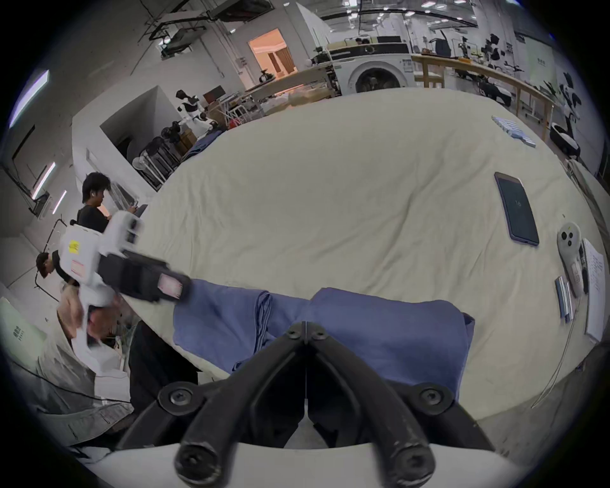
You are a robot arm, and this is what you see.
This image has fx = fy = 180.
Camera-to-spot at pixel <233, 163> range? 58.9 cm
Depth reading at the spot at pixel <233, 257>? 33.2 cm
Need depth of the spot at pixel <360, 223> from the camera. 27.7 cm
depth from camera for the spot at pixel <419, 290> 19.4 cm
Could you estimate how far the spot at pixel <181, 130> is from the camera? 330.0 cm
Estimate depth: the spot at pixel <336, 109>. 60.4 cm
